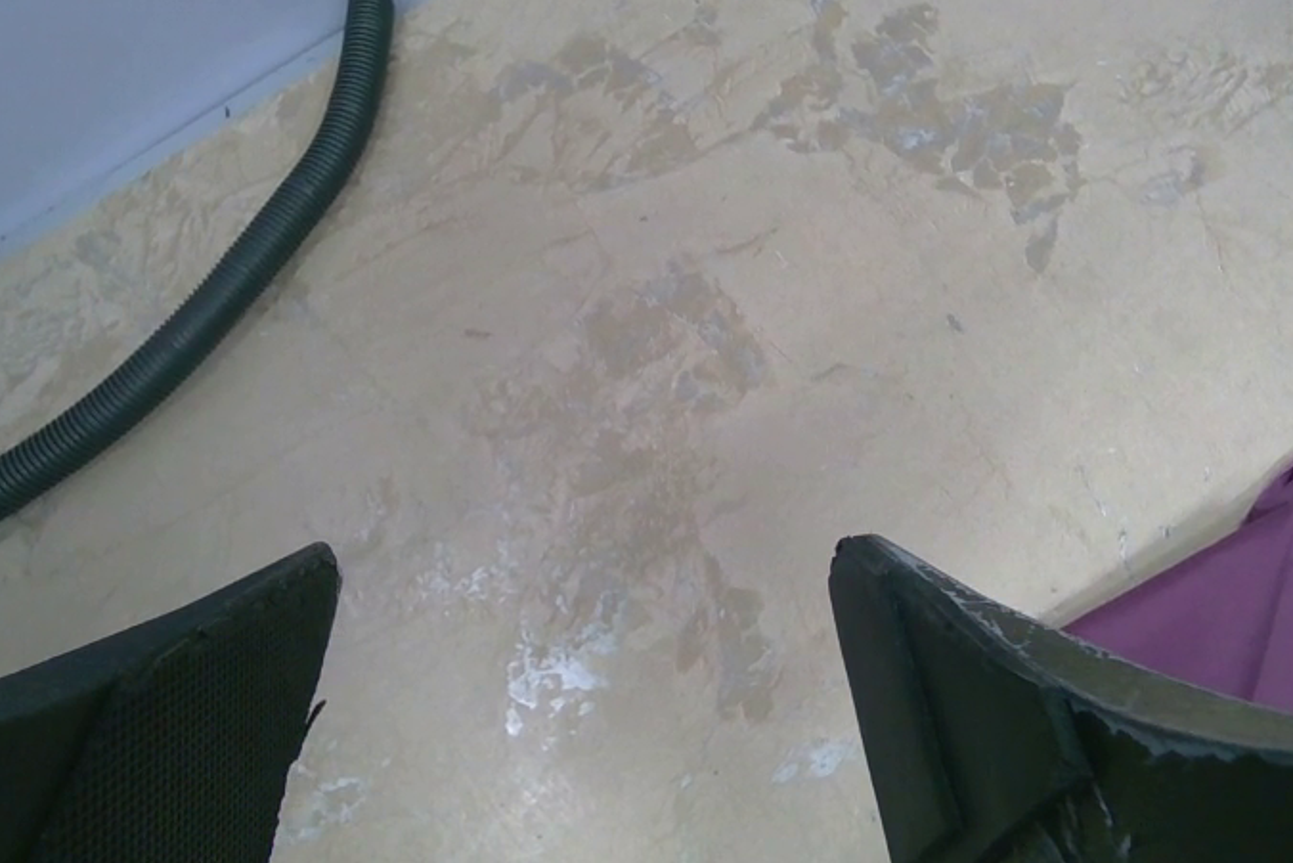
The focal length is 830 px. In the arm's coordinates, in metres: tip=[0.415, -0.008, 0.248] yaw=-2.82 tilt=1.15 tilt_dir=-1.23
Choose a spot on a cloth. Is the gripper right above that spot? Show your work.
Cloth: at (1288, 620)
Where the gripper would land: (639, 634)
Error right in the image ≈ 0.276 m
Error up in the image ≈ 0.003 m
Image right, in the arm's axes = (cos(yaw), sin(yaw)) = (cos(-2.82), sin(-2.82)) = (-0.949, -0.316)
Image up, in the arm's axes = (-sin(yaw), cos(yaw)) = (0.316, -0.949)
Move = error right × image right + error up × image up = 0.276 × (-0.949, -0.316) + 0.003 × (0.316, -0.949) = (-0.261, -0.090) m
New position = tip + move = (0.415, -0.008) + (-0.261, -0.090) = (0.154, -0.098) m
Length of the move = √((-0.261)² + (-0.090)²) = 0.276 m
Lined up (within 0.02 m)? 0.276 ≥ 0.02, so no
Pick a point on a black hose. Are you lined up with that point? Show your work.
Black hose: at (71, 439)
Where the gripper would land: (639, 634)
Error right in the image ≈ -0.260 m
Error up in the image ≈ 0.083 m
Image right, in the arm's axes = (cos(yaw), sin(yaw)) = (cos(-2.82), sin(-2.82)) = (-0.949, -0.316)
Image up, in the arm's axes = (-sin(yaw), cos(yaw)) = (0.316, -0.949)
Move = error right × image right + error up × image up = -0.260 × (-0.949, -0.316) + 0.083 × (0.316, -0.949) = (0.273, 0.003) m
New position = tip + move = (0.415, -0.008) + (0.273, 0.003) = (0.688, -0.005) m
Length of the move = √(0.273² + 0.003²) = 0.273 m
Lined up (within 0.02 m)? 0.273 ≥ 0.02, so no
